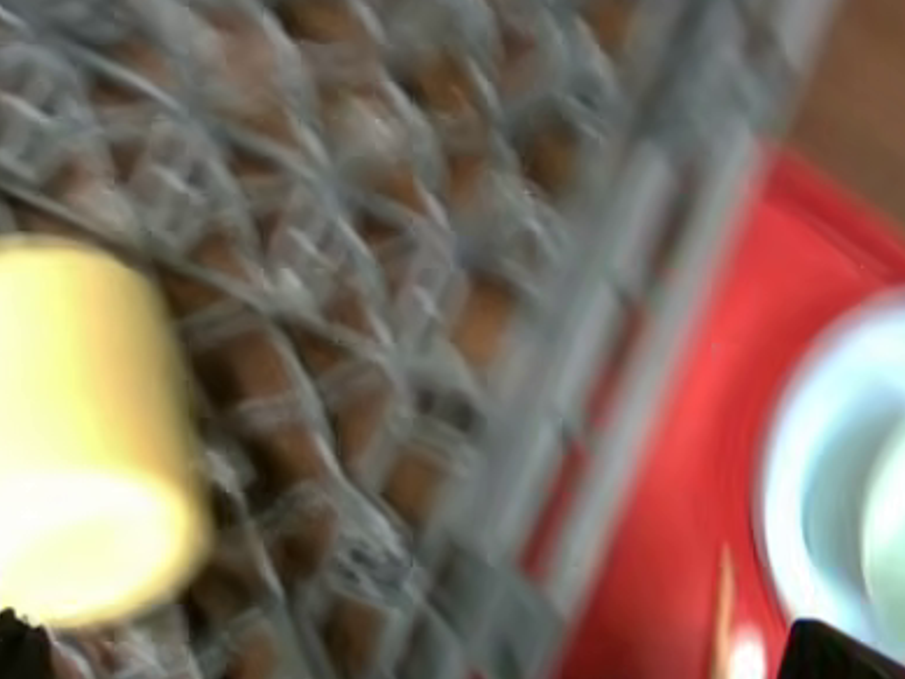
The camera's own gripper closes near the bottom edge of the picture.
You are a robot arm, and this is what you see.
In the left-right direction, the red tray near (819, 253) is displaced from the claw by 196 mm right.
Seen from the camera, the red tray near (819, 253) lies at a depth of 364 mm.
